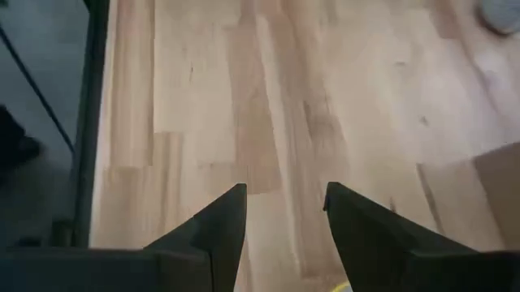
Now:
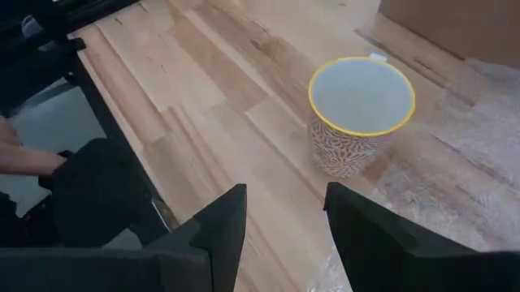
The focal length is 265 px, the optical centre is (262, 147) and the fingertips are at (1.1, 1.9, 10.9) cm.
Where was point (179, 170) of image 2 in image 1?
[129, 217]
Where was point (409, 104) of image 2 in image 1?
out of view
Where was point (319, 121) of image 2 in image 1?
out of view
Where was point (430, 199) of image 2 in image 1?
out of view
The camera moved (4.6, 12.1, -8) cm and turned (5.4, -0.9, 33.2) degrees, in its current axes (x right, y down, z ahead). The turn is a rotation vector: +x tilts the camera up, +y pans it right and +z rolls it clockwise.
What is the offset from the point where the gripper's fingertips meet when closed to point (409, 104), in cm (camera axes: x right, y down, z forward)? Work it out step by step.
Match in image 1: out of view, so can't triangulate
Depth by eye ≈ 20.7 cm
Right of the camera = (x - centre x) * depth / focal length = (409 - 262) * 20.7 / 265 = 11.5 cm
Down from the camera = (y - centre y) * depth / focal length = (104 - 147) * 20.7 / 265 = -3.4 cm
Offset = (right, down, depth) - fingertips = (11.5, -3.4, 20.7) - (1.1, 1.9, 10.9) = (10.4, -5.3, 9.8) cm
Between the fingers? no
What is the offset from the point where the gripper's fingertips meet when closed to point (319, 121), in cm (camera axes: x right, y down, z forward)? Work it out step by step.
Match in image 1: out of view, so can't triangulate
Depth by eye ≈ 21.9 cm
Right of the camera = (x - centre x) * depth / focal length = (319 - 262) * 21.9 / 265 = 4.7 cm
Down from the camera = (y - centre y) * depth / focal length = (121 - 147) * 21.9 / 265 = -2.1 cm
Offset = (right, down, depth) - fingertips = (4.7, -2.1, 21.9) - (1.1, 1.9, 10.9) = (3.6, -4.0, 11.0) cm
Between the fingers? no
